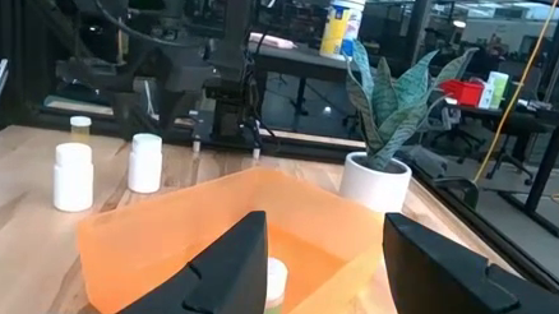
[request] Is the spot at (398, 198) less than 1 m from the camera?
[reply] Yes.
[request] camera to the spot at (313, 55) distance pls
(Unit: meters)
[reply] That's 1.316 m.
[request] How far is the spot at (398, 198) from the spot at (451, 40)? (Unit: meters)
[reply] I get 3.374 m.
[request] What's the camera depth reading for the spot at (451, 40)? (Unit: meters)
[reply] Its depth is about 3.492 m.
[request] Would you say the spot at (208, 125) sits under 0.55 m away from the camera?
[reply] No.
